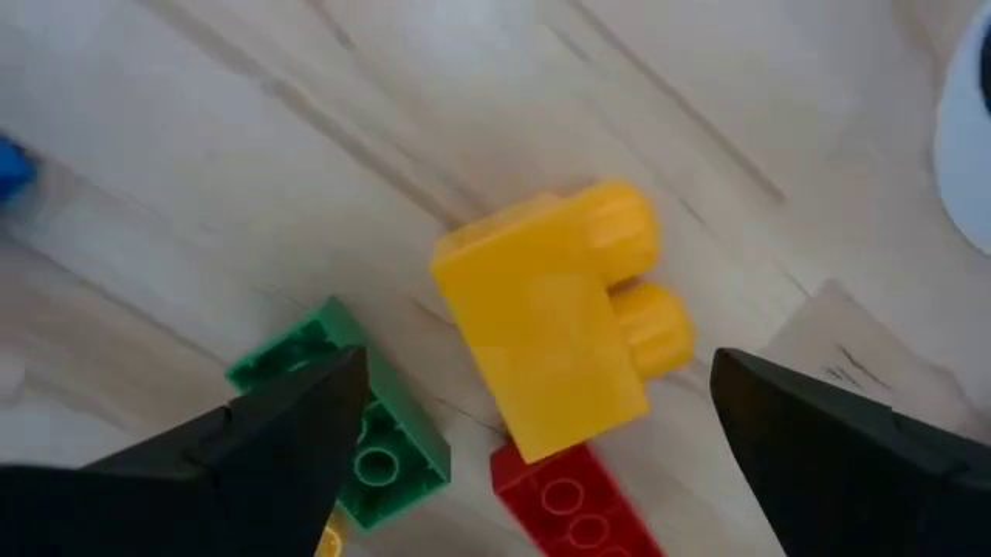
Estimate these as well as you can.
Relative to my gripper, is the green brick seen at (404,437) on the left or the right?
To reach the green brick seen at (404,437), the hand has to go left.
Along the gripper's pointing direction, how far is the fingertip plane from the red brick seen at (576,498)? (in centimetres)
Looking down the gripper's axis, the fingertips are behind the red brick seen at (576,498) by 2.6 cm.
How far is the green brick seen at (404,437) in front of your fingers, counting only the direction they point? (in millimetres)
To be level with the green brick seen at (404,437), the gripper must still advance 29 mm.
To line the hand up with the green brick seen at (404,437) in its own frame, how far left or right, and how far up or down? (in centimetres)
To line the gripper up with the green brick seen at (404,437) in its own frame, it should move 3.8 cm left and 4.1 cm down.
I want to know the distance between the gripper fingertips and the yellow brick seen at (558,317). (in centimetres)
From the end effector fingertips to the yellow brick seen at (558,317) it is 2.2 cm.
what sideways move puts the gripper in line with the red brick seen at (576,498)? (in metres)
Compared with the fingertips, the red brick seen at (576,498) sits off to the side by 0.014 m right.
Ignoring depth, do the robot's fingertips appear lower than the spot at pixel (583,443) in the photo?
No.
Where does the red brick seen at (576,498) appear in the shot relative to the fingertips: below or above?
In the shot, the red brick seen at (576,498) is below the fingertips.
